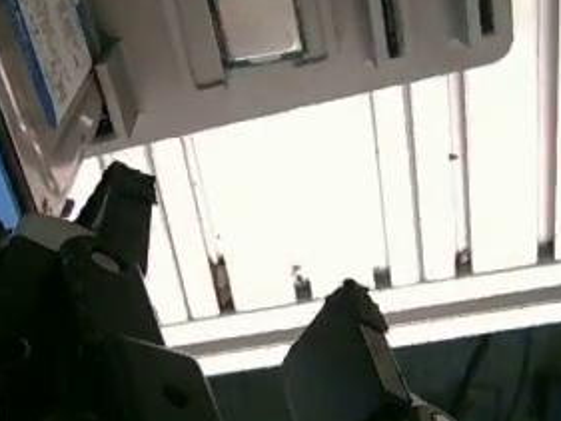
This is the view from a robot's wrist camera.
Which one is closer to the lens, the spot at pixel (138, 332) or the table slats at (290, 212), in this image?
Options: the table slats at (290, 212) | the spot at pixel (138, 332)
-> the spot at pixel (138, 332)
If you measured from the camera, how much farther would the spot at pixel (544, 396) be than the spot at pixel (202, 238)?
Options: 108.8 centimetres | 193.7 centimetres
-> 108.8 centimetres
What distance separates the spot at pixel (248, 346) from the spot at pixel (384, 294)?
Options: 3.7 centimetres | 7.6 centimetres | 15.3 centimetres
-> 7.6 centimetres
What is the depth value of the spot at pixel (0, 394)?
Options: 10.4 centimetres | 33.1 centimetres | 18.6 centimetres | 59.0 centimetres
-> 10.4 centimetres
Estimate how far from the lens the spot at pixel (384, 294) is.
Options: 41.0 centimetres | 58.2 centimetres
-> 41.0 centimetres
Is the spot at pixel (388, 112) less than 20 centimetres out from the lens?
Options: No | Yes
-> No
